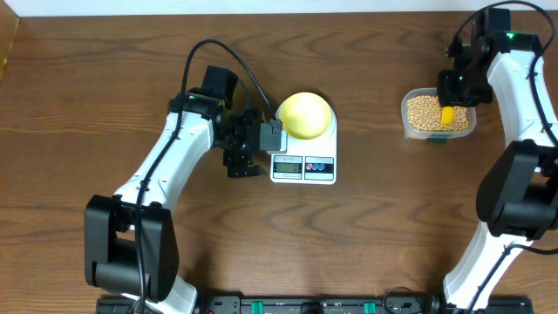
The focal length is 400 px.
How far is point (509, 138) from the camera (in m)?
0.536
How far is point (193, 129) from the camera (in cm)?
56.0
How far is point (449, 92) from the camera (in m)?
0.782
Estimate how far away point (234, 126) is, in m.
0.718
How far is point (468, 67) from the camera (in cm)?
71.3
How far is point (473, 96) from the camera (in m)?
0.761
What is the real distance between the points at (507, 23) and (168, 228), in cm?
63.7
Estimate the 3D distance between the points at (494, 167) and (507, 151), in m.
0.037
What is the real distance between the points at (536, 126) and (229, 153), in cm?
50.0
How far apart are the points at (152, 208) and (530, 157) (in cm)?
44.8
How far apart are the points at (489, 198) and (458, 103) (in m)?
0.313
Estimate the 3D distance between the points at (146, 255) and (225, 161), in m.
0.344
